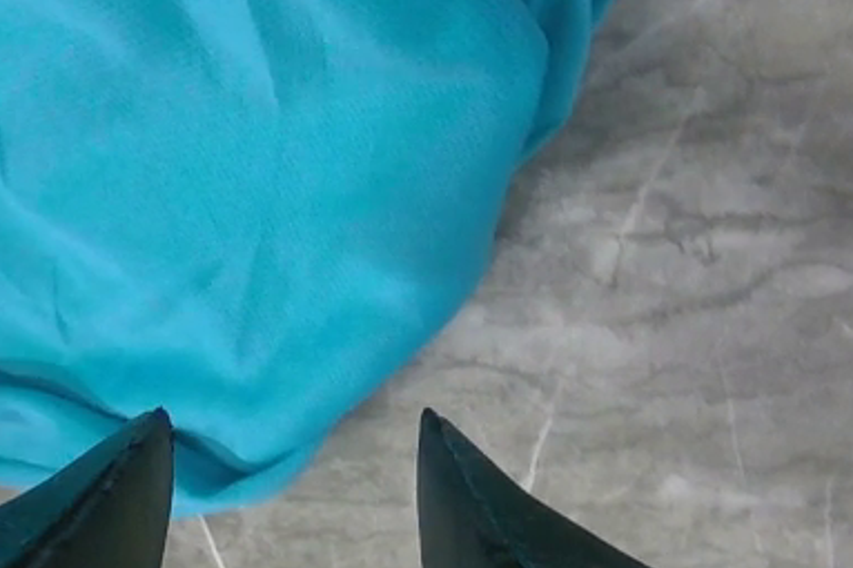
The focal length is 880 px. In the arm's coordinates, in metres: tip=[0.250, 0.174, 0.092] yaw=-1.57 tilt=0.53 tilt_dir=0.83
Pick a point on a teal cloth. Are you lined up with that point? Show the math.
Teal cloth: at (25, 123)
Going straight down, the gripper lands at: (382, 318)
Offset right in the image ≈ -0.082 m
Offset up in the image ≈ 0.033 m
Image right, in the arm's axes = (cos(yaw), sin(yaw)) = (cos(-1.57), sin(-1.57)) = (0.001, -1.000)
Image up, in the arm's axes = (-sin(yaw), cos(yaw)) = (1.000, 0.001)
Move = offset right × image right + offset up × image up = -0.082 × (0.001, -1.000) + 0.033 × (1.000, 0.001) = (0.033, 0.082) m
Target = tip + move = (0.250, 0.174) + (0.033, 0.082) = (0.283, 0.256) m
Distance to move = √(0.033² + 0.082²) = 0.088 m
Lined up (within 0.02 m)? 0.088 ≥ 0.02, so no
